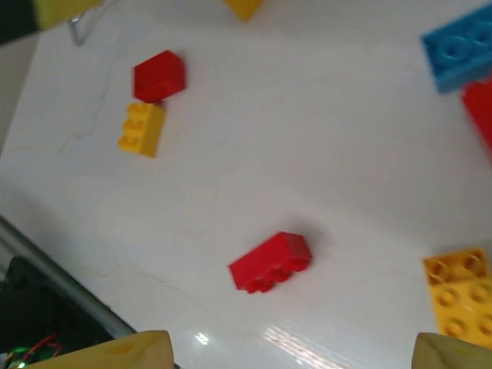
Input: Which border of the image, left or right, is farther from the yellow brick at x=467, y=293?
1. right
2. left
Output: 2.
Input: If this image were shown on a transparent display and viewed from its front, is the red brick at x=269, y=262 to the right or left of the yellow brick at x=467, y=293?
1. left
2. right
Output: 1.
